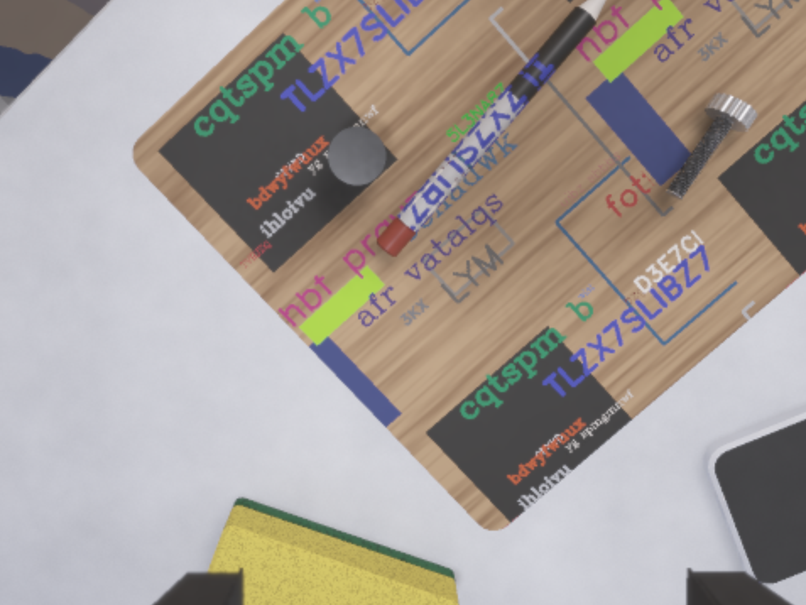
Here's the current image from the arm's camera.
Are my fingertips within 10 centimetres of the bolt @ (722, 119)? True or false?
False.
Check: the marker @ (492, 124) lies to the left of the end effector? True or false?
False.
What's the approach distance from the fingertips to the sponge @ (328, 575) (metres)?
0.167 metres.
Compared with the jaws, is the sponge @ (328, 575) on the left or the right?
Left.
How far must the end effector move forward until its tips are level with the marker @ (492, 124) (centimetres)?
17.5 centimetres.
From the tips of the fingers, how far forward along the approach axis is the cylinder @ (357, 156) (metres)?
0.158 metres.
